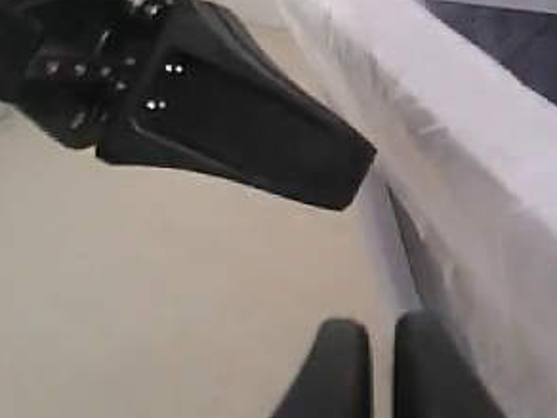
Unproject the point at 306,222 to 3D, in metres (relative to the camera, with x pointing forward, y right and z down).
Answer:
(0.691, 0.020, 0.010)

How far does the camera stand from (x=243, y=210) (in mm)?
729

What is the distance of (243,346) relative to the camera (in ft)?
1.96

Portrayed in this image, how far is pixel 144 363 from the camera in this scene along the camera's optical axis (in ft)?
2.01

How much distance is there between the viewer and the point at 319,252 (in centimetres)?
65.6

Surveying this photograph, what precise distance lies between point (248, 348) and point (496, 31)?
0.25 m

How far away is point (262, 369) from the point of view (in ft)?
1.89

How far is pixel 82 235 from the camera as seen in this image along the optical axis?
0.76 m

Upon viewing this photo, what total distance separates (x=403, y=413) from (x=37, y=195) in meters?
0.77

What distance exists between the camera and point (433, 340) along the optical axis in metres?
0.11

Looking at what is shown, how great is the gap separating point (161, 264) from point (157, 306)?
48 millimetres

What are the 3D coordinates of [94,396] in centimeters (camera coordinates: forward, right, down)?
(60.2, -11.0, 11.3)

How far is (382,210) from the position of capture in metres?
0.47

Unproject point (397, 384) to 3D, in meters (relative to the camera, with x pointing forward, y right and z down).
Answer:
(0.102, 0.013, 0.019)

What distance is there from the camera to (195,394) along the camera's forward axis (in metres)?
0.57
